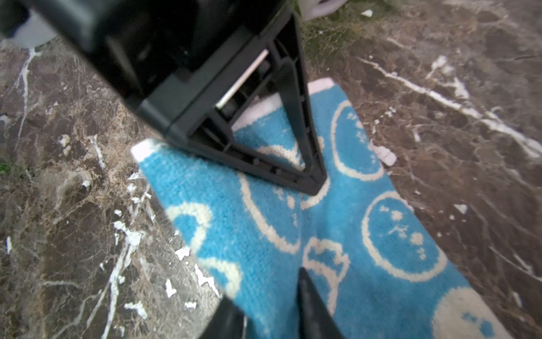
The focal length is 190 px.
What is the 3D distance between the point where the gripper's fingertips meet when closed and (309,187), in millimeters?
48

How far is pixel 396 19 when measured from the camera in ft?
0.616

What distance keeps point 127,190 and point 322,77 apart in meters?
0.202

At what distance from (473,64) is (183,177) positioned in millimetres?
239

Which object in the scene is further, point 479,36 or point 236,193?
point 479,36

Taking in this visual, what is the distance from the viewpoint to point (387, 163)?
0.473 ft

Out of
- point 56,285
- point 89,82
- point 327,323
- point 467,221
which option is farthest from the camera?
point 89,82

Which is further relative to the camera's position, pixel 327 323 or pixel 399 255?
pixel 399 255

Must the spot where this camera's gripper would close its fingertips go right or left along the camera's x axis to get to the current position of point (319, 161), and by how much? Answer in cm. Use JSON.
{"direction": "right", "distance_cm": 2.9}

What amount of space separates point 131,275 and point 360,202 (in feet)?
0.572

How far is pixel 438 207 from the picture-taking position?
13.0 cm

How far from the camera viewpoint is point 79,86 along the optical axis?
22.5 cm

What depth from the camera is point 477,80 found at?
0.509 feet

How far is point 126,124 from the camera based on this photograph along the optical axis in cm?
19.5

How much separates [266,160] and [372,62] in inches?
6.32

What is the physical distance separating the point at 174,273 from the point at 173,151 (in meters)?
0.114

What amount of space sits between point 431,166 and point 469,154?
0.093 feet

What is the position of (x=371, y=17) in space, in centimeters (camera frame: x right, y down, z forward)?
(10.4, -14.4, 19.3)

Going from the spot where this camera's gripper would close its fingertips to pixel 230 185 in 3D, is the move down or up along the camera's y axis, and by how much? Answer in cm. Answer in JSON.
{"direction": "up", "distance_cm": 4.4}

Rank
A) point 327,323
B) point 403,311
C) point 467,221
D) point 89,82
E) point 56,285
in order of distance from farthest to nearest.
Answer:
point 89,82 → point 56,285 → point 467,221 → point 403,311 → point 327,323

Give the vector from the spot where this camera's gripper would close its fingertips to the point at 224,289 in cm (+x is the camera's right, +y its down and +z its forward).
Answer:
(-1.7, -0.4, -1.7)

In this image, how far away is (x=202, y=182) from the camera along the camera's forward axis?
7.0cm

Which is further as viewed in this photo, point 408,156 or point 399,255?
point 408,156

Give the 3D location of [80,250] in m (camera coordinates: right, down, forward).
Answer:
(-0.158, 0.063, 0.159)

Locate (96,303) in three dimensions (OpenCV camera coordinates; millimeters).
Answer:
(-130, 95, 143)

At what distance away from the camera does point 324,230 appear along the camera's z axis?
0.117 m

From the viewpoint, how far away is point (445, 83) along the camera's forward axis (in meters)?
0.158
